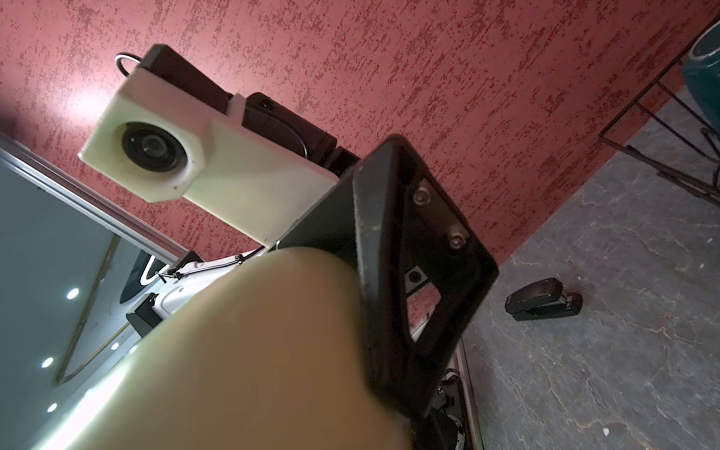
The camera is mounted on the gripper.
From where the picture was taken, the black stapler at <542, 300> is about 417 mm away.
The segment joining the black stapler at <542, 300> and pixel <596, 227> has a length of 142 mm.
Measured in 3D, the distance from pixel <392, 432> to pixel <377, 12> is 593 mm.
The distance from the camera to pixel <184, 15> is 593 mm.
